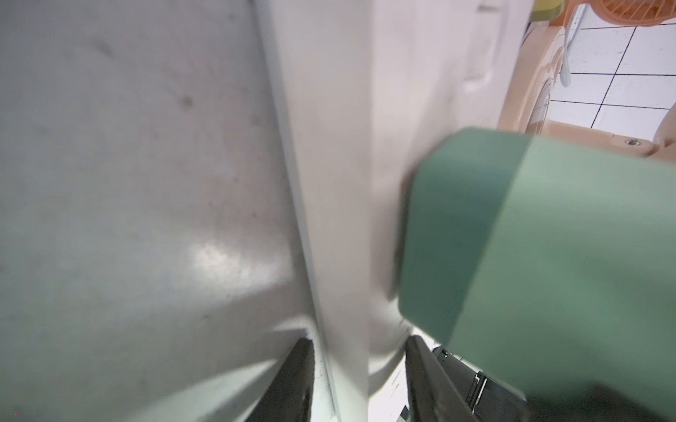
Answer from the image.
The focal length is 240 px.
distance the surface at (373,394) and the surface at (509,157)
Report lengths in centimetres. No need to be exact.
9 centimetres

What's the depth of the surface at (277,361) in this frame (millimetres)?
83 millimetres

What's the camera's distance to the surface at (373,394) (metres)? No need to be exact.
0.09 metres

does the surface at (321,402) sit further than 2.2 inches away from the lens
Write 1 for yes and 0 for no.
1

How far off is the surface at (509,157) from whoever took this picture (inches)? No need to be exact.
2 inches

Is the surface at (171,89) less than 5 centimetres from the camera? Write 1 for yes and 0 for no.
1

